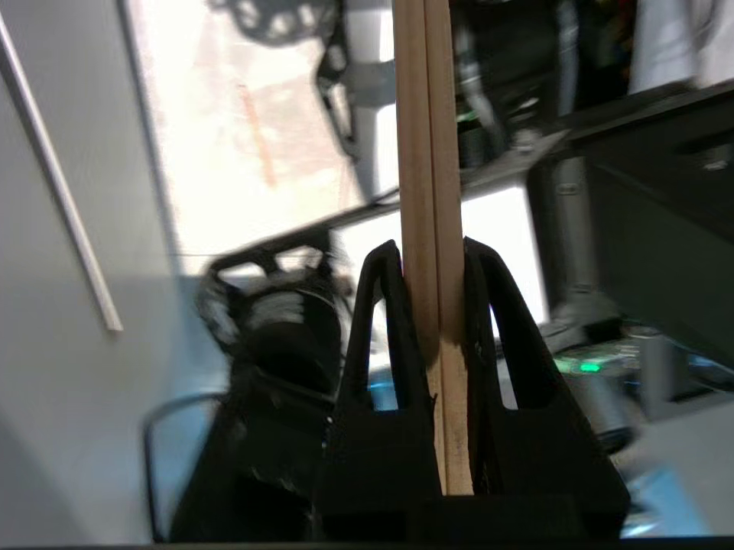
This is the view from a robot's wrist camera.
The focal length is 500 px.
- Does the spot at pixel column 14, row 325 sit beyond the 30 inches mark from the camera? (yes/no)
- no
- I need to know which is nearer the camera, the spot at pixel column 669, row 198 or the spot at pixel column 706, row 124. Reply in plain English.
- That would be the spot at pixel column 669, row 198.
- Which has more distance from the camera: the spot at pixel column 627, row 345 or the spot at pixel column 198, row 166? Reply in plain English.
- The spot at pixel column 198, row 166 is more distant.
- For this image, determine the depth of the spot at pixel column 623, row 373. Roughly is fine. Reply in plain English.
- Approximately 18 inches.
